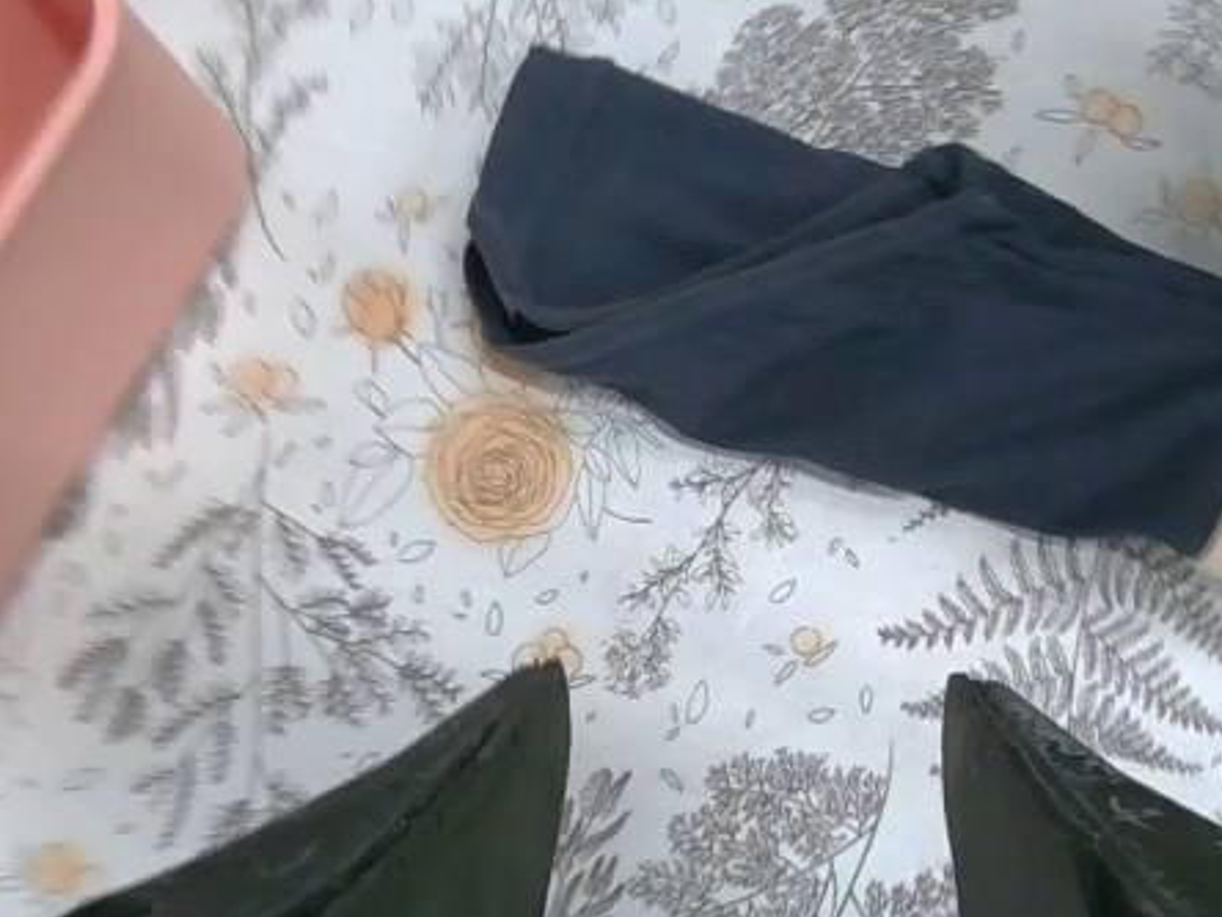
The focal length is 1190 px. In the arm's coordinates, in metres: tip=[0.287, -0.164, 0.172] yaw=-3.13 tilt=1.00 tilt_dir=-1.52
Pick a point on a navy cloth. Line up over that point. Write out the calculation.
Navy cloth: pixel (876, 320)
Spot straight below the gripper: (807, 712)
Error right in the image ≈ 0.018 m
Error up in the image ≈ 0.097 m
Image right, in the arm's axes = (cos(yaw), sin(yaw)) = (cos(-3.13), sin(-3.13)) = (-1.000, -0.012)
Image up, in the arm's axes = (-sin(yaw), cos(yaw)) = (0.012, -1.000)
Move = error right · image right + error up · image up = 0.018 · (-1.000, -0.012) + 0.097 · (0.012, -1.000) = (-0.017, -0.097) m
New position = tip + move = (0.287, -0.164) + (-0.017, -0.097) = (0.270, -0.261) m
Distance to move = √((-0.017)² + (-0.097)²) = 0.098 m
Already lined up (within 0.02 m)? 0.098 ≥ 0.02, so no
